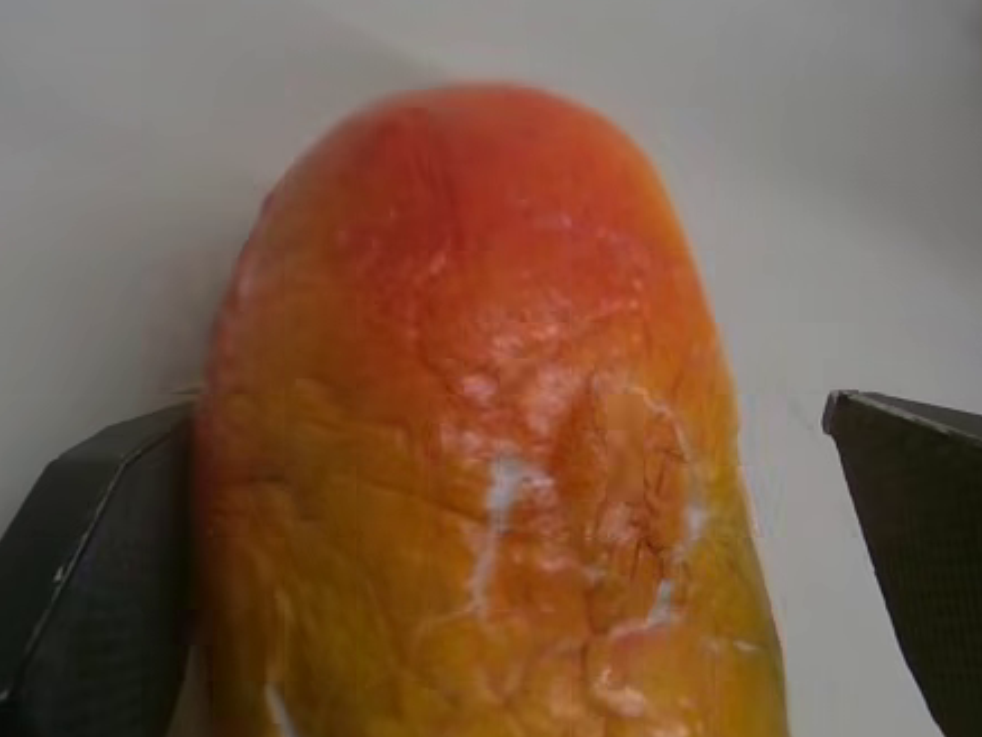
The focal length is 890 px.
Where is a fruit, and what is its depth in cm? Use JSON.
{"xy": [474, 558], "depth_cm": 6.8}
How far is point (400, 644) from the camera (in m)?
0.066
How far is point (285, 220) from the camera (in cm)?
8.5
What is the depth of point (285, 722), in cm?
6.7
